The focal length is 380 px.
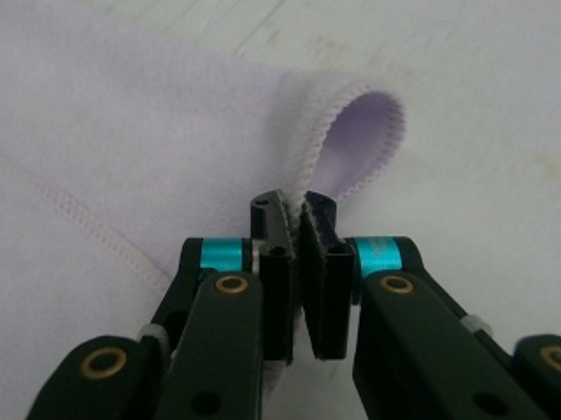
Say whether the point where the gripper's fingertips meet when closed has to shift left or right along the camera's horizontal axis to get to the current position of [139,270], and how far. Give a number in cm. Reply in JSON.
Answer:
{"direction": "left", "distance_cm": 4.4}

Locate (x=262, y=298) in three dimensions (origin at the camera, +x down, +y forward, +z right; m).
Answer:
(0.016, 0.069, -0.003)

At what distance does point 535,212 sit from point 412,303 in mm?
79

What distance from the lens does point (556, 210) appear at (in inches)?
4.89

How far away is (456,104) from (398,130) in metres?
0.042

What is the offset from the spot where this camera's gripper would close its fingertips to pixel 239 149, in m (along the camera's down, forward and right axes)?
(-0.027, 0.018, -0.014)

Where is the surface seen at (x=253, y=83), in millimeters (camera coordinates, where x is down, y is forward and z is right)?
(-51, 153, -11)

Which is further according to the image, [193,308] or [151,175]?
[151,175]

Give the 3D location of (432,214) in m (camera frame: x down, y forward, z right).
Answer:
(0.001, 0.124, 0.048)

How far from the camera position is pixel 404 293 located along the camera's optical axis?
7.2 cm

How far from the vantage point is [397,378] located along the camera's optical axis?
2.50 inches

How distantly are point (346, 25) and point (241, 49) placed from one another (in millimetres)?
49

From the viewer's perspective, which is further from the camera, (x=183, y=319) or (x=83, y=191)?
(x=83, y=191)

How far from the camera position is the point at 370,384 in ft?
0.244

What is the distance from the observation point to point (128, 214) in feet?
0.414

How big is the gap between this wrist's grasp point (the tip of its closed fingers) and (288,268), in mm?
31

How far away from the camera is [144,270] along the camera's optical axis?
0.116 meters

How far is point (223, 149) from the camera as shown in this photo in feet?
0.457

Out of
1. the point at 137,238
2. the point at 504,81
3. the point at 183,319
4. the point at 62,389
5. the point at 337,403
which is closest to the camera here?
the point at 62,389

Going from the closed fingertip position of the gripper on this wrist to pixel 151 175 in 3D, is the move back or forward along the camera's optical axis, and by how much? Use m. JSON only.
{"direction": "forward", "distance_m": 0.021}

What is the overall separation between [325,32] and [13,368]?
17.1 centimetres

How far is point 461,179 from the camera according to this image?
0.429 feet

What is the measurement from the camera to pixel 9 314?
10.9 cm

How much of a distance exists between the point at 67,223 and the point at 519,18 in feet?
0.660

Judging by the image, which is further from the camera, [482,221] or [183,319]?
[482,221]

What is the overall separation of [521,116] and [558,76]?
27 mm

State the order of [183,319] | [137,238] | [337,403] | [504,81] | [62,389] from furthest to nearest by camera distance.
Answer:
[504,81] → [137,238] → [337,403] → [183,319] → [62,389]
